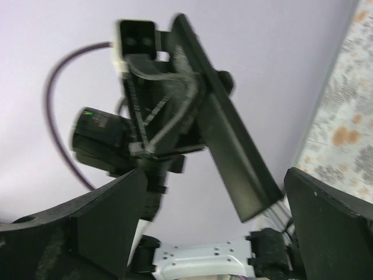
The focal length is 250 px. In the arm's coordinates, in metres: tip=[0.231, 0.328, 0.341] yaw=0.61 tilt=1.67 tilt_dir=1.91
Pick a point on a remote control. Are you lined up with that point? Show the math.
Remote control: at (233, 149)
Where the gripper would land, going straight down: (224, 176)
Error right in the image ≈ 0.020 m
Error up in the image ≈ 0.001 m
Image right, in the arm's axes = (cos(yaw), sin(yaw)) = (cos(0.61), sin(0.61)) = (0.820, 0.573)
Image up, in the arm's axes = (-sin(yaw), cos(yaw)) = (-0.573, 0.820)
Move = error right × image right + error up × image up = 0.020 × (0.820, 0.573) + 0.001 × (-0.573, 0.820) = (0.016, 0.012) m
New position = tip + move = (0.231, 0.328) + (0.016, 0.012) = (0.247, 0.340) m
Length of the move = √(0.016² + 0.012²) = 0.02000 m
Lined up (within 0.02 m)? 0.02000 ≥ 0.02, so no
